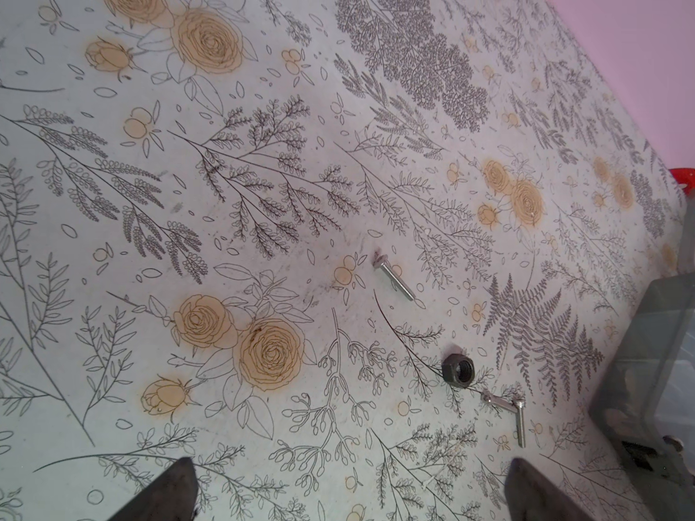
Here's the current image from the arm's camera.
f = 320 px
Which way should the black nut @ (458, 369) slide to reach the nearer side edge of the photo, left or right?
Right
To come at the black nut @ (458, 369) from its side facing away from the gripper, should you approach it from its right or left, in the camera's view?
Right
